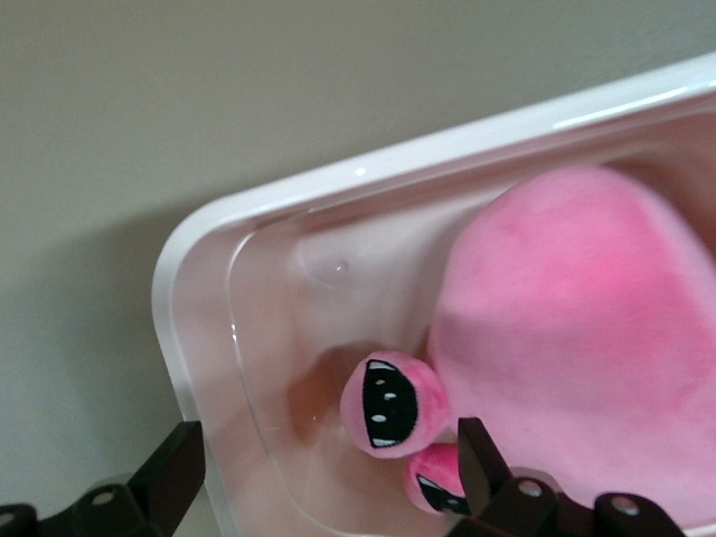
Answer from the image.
Distance-wise, which is closer to the fingertips: the box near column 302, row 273 or the toy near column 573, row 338?
the toy
